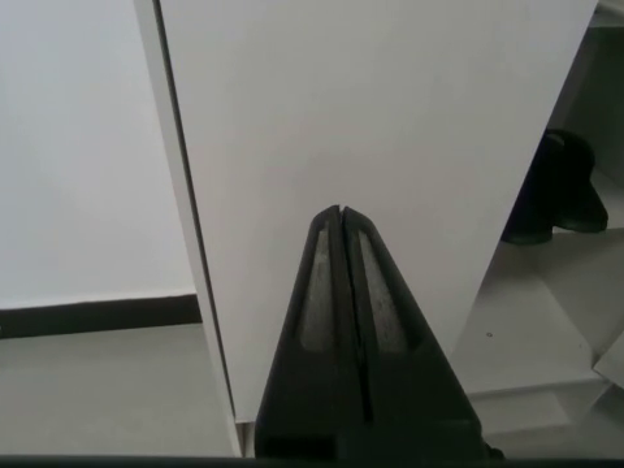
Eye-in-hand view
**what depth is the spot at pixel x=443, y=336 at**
About 415 millimeters.

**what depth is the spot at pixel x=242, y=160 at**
About 251 millimeters.

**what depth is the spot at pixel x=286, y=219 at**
About 286 millimeters.

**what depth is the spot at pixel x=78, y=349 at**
About 698 millimeters.

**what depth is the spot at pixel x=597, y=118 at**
About 548 millimeters.

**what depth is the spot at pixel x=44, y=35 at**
About 446 millimeters.

